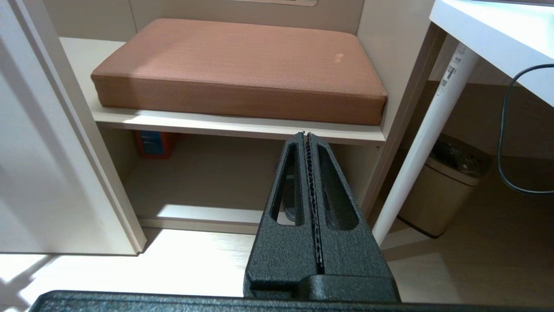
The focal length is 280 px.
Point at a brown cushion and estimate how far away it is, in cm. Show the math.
Pixel: (195, 66)
Endpoints: (105, 60), (378, 79)
Span in the image = sqrt((378 - 105)^2 + (79 - 60)^2) = 274 px
Physical span: about 65.9 cm
Depth = focal length * physical span / span in the image = 280 * 65.9 / 274 = 67.3 cm
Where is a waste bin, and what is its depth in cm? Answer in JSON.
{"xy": [456, 166], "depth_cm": 78.3}
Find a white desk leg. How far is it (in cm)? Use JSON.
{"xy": [464, 56], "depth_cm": 43.8}
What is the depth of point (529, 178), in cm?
122.6
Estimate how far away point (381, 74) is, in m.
0.694
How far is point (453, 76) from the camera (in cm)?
45.9
